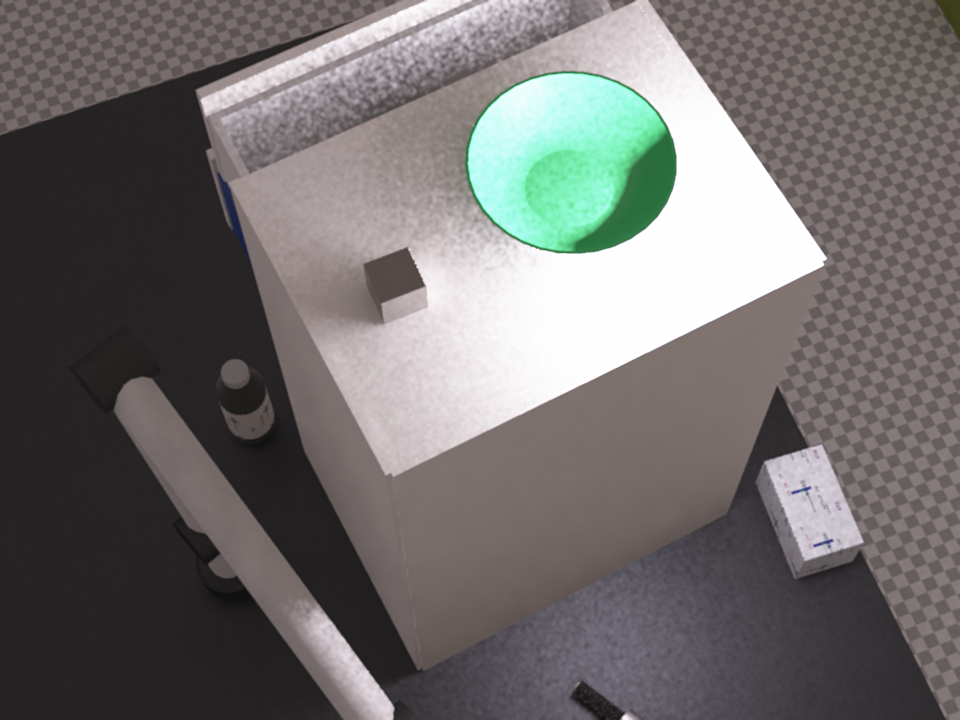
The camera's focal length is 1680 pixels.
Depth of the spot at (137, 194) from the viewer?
~2.11 m.
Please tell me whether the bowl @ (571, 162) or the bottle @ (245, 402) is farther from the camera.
The bottle.
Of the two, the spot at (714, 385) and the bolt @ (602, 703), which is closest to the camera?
The spot at (714, 385).
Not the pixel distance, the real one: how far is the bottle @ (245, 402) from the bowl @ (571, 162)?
~0.62 m.
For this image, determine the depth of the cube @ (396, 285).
~1.32 m.
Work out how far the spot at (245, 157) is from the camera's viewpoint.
~1.55 m.
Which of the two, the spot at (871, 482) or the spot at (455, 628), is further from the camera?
The spot at (871, 482).
